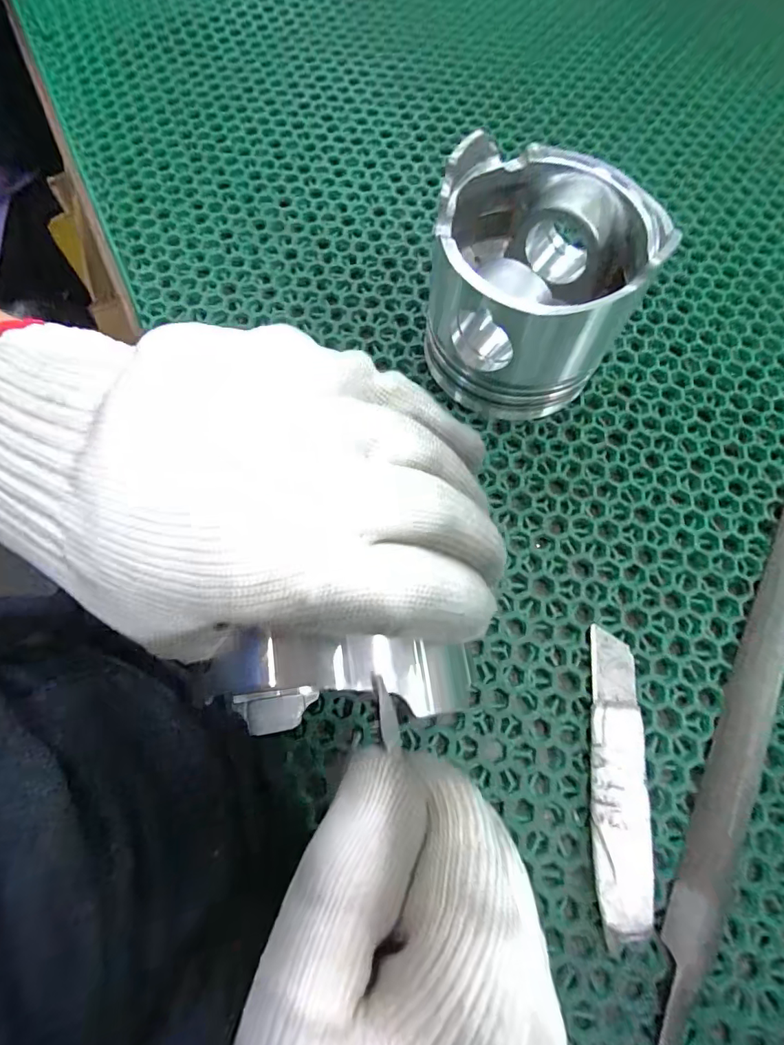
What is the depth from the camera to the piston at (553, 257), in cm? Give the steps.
Opposite edges: (536, 144), (536, 419)
True size parallel to the image plane ≈ 13.0 cm
Size in pixels = 419 - 144 = 275 px
Focal length ≈ 480 px
Depth = focal length × true size / size in pixels = 480 × 13.0 / 275 = 22.7 cm
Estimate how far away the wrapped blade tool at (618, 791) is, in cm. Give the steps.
Opposite edges: (597, 625), (618, 952)
True size parallel to the image plane ≈ 13.3 cm
Size in pixels = √((618 - 597)² + (952 - 625)²) = 328 px
Depth = focal length × true size / size in pixels = 480 × 13.3 / 328 = 19.5 cm
